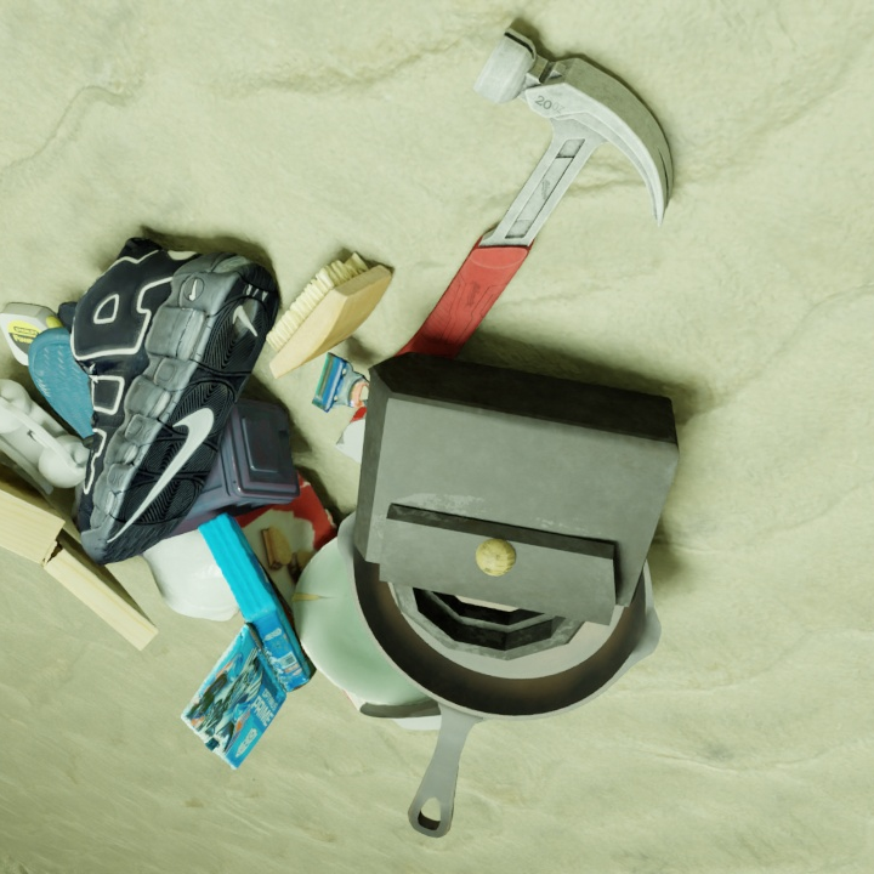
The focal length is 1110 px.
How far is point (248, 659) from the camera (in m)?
0.898
